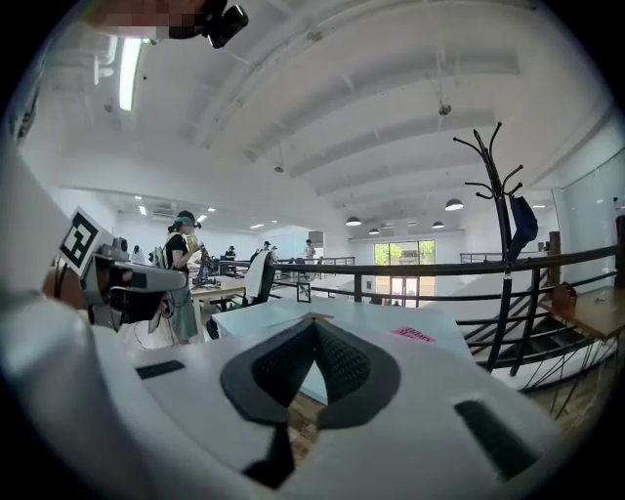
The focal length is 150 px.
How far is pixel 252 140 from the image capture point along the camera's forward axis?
278.6cm

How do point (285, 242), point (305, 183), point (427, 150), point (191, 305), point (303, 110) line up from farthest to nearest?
1. point (285, 242)
2. point (305, 183)
3. point (427, 150)
4. point (303, 110)
5. point (191, 305)

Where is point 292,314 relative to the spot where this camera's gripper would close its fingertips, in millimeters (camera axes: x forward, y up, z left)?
(731, -378, 133)

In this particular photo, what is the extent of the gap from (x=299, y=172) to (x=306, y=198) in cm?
113.5

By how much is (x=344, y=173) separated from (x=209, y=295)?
467.4 centimetres

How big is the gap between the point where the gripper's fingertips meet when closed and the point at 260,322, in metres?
0.765

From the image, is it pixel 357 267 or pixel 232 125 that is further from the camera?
pixel 232 125

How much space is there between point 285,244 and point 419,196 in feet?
18.963

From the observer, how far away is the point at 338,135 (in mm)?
2925

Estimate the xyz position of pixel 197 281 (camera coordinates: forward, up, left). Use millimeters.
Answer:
(1415, -438, 1367)

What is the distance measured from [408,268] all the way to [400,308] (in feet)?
0.953

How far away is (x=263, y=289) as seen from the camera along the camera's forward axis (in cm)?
137.0

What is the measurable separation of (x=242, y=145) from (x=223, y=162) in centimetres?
61.5

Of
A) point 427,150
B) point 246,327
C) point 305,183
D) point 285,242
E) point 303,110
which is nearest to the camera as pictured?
point 246,327

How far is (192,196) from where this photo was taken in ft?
8.068

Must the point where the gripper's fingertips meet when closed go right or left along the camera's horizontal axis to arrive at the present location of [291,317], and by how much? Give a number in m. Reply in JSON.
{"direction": "left", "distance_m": 0.133}

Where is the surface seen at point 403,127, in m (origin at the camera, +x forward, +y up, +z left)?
(2.438, 2.568, -1.940)

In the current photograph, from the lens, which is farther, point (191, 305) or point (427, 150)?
point (427, 150)

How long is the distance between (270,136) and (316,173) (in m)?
2.057

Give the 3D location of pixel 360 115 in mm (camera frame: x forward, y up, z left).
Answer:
(2313, 2562, -902)

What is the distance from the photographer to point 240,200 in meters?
3.383

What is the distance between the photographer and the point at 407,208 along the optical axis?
222.15 inches

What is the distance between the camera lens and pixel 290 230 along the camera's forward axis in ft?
21.246

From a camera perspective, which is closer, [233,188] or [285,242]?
[233,188]

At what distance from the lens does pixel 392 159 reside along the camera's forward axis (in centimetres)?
352.2

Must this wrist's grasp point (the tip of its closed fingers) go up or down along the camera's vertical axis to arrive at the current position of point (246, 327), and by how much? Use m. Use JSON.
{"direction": "down", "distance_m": 0.368}

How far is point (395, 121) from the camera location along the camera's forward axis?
2.336 meters
